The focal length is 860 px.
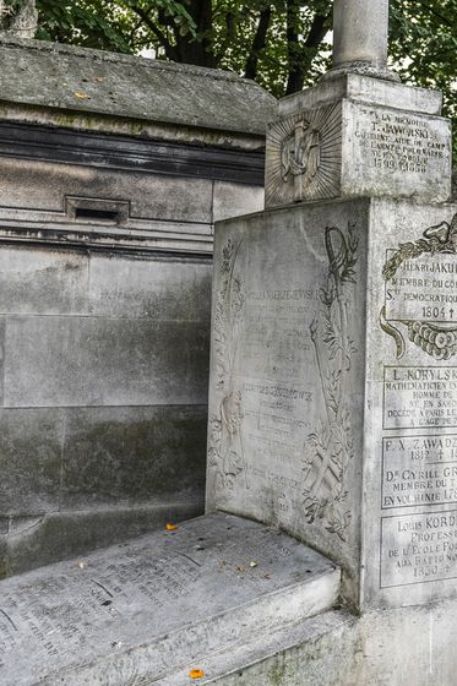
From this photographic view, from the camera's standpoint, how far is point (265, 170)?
4739 mm

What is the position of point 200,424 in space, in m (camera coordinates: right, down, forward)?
(-0.18, 0.49, 5.27)

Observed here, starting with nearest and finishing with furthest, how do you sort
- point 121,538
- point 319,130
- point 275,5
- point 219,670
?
point 219,670 → point 319,130 → point 121,538 → point 275,5

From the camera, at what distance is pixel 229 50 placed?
12266 mm

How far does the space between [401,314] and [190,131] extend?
1.91 m

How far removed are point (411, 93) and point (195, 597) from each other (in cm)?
255

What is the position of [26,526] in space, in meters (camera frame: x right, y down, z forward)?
(-1.11, 1.00, 4.72)

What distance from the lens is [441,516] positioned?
396 centimetres

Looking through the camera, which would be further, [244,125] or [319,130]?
[244,125]

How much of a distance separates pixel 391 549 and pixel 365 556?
0.49 ft

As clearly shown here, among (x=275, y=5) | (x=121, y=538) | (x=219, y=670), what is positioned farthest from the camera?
(x=275, y=5)

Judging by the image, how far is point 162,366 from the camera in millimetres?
5116

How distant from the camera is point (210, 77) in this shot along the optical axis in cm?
552

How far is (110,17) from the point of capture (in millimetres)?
11048

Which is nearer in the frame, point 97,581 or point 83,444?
point 97,581

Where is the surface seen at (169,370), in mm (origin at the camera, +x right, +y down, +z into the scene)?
(-355, 162, 5141)

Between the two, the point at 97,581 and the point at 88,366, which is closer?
the point at 97,581

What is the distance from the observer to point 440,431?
3.94 metres

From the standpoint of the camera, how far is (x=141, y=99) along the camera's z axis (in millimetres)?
4918

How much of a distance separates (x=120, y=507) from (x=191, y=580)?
4.40ft

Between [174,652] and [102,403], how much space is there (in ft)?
6.18

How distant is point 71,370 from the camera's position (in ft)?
15.8

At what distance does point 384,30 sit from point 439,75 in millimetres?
7419
